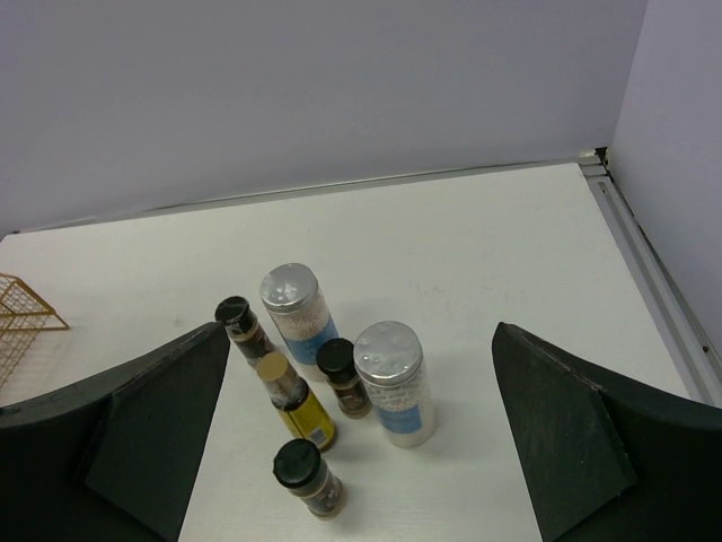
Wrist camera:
what depth is the yellow bottle @ [296, 400] at
Use inches. Format: JSON
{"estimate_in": 15.6}
Let me know whether the spot at [581, 337] is farther from the camera than 30 inches. Format: JSON
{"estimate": false}
am i right that the spot at [681, 241] is further from camera than the spot at [208, 216]
Format: JSON
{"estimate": false}
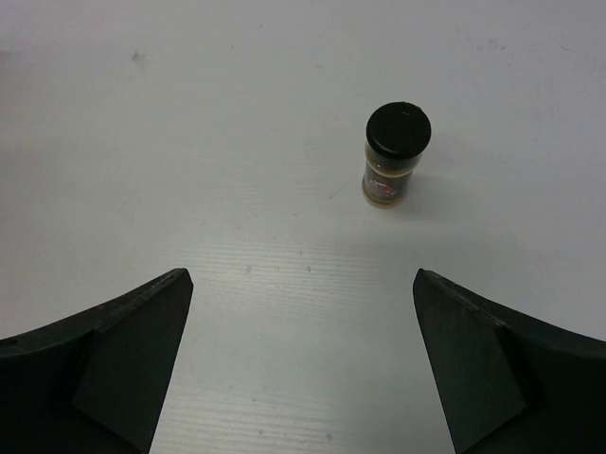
what depth is the spot at [346, 99] at
Use inches. Format: JSON
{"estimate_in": 14.2}
Let me know whether the table @ [236, 142] is farther from the camera than 6.1 inches. Format: JSON
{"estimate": true}
